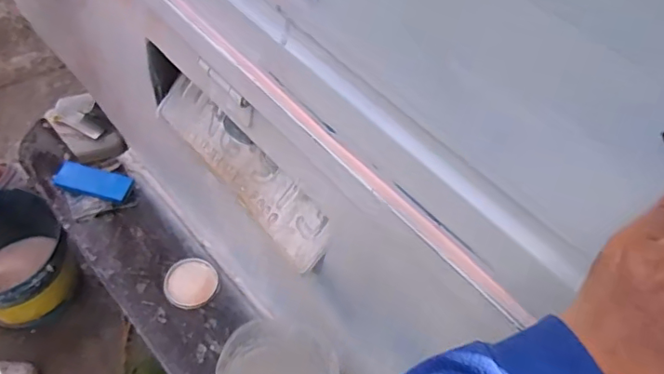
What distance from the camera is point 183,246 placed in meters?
1.023

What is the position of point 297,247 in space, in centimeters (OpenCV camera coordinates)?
(-4.8, 8.2, 73.7)

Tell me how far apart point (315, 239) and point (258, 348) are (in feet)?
0.771

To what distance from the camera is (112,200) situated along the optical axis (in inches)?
41.47

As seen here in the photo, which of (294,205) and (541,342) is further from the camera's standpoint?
(294,205)

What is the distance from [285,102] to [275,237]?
0.263 metres

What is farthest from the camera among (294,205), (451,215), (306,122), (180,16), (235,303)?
(235,303)

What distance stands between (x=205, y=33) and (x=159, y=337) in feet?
1.847

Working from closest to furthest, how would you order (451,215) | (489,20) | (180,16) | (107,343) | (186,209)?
(489,20) → (451,215) → (180,16) → (186,209) → (107,343)

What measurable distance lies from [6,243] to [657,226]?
5.764ft

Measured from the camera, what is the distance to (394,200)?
1.576 ft

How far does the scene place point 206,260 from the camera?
3.314 feet

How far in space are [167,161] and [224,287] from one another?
1.013ft

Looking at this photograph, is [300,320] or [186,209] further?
[186,209]

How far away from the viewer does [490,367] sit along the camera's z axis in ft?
0.988

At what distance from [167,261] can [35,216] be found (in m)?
0.886

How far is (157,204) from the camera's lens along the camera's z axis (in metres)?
1.073

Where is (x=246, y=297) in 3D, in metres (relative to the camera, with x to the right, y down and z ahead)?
(-0.156, 0.199, 0.980)

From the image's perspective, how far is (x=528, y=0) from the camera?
28.5 cm

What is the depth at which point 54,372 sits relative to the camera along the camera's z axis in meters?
1.575

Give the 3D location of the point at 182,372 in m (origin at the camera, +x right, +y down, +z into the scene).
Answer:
(-0.244, 0.301, 0.884)

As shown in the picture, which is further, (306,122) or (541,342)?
(306,122)

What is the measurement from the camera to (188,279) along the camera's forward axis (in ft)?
3.207
